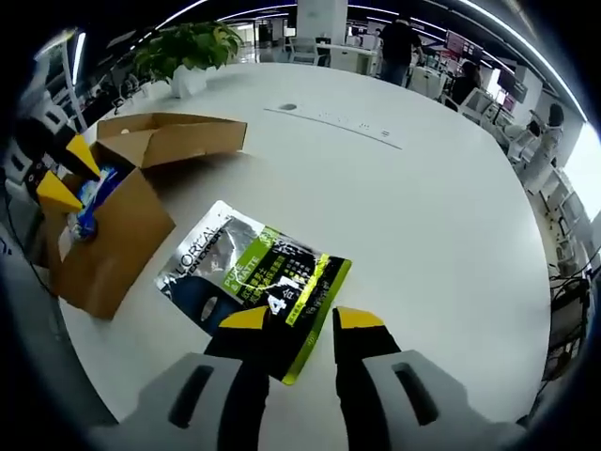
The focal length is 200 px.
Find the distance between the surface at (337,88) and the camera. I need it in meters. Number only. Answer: 0.491
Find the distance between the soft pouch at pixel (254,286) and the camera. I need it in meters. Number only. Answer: 0.162
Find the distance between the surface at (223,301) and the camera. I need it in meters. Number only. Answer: 0.153
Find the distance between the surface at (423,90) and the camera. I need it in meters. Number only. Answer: 1.848
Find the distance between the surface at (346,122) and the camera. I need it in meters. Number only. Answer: 0.344
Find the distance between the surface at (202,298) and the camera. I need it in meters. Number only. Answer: 0.153
